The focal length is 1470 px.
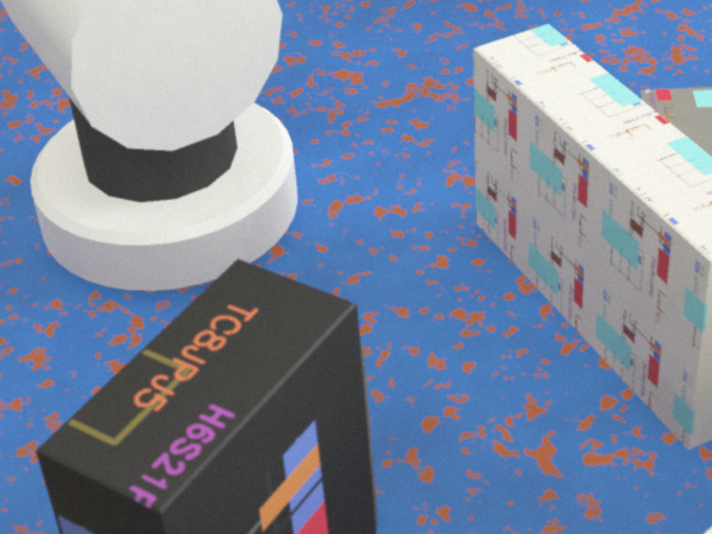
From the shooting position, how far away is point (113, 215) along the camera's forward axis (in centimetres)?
67.1

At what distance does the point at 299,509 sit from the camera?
43.0cm

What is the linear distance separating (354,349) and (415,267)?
25.8 centimetres

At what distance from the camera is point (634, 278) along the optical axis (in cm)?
57.9

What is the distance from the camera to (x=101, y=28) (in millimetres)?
590

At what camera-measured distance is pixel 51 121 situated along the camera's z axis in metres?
0.798

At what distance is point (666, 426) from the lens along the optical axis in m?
0.596

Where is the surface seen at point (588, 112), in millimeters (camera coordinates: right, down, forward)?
(94, -62, 598)

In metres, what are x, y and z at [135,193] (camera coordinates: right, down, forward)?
(-0.101, -0.034, 0.674)

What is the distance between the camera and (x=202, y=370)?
402 millimetres

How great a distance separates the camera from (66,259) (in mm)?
686

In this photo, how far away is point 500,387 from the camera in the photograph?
0.620 meters

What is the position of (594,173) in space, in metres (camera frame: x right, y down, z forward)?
(0.093, -0.037, 0.580)
